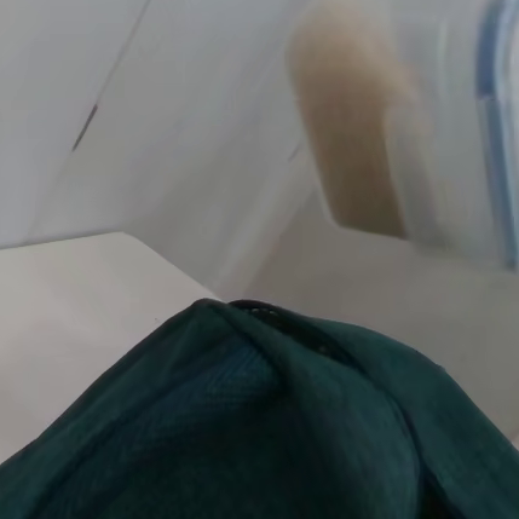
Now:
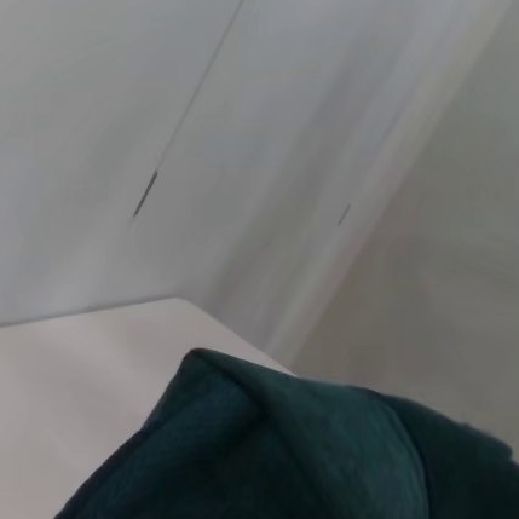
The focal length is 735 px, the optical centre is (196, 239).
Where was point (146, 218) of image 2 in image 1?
[85, 152]
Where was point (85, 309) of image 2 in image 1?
[21, 242]
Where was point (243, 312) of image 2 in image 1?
[189, 247]
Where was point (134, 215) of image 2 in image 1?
[72, 149]
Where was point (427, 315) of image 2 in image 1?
[371, 252]
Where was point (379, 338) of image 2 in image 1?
[324, 274]
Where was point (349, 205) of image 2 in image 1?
[299, 142]
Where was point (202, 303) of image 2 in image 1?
[146, 238]
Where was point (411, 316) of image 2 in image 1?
[356, 253]
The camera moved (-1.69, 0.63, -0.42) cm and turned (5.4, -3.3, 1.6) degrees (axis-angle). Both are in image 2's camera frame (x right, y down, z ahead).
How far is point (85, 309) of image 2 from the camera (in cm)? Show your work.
In image 1: (21, 242)
Lens distortion: small
Corrected for the turn = (21, 242) rotated by (-5.4, 3.3, -1.6) degrees = (66, 315)
Parallax in x = 66 - 85 = -19 px
Pixels from centre = 66 - 196 = -130 px
Depth = (focal length * move right - pixels from centre * move ahead) / parallax = (735 * (-1.69) - (-130) * (-0.42)) / (-19) = (-1242.15 - 54.6) / (-19) = -1296.75 / (-19) = 68.2 cm
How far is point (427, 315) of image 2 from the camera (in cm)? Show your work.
In image 1: (371, 252)
Lens distortion: small
Corrected for the turn = (371, 252) rotated by (-5.4, 3.3, -1.6) degrees = (419, 317)
Parallax in x = 419 - 427 = -8 px, too small to triangulate
Estimated depth: about 165.3 cm
